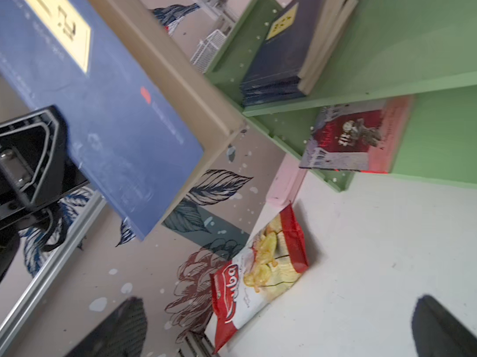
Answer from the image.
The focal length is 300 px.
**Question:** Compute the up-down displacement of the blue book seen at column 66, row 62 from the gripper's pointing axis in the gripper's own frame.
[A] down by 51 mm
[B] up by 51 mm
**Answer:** [B] up by 51 mm

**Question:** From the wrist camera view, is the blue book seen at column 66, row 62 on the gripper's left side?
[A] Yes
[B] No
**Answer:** [A] Yes

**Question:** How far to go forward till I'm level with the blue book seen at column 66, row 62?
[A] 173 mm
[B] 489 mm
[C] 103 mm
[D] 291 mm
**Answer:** [C] 103 mm

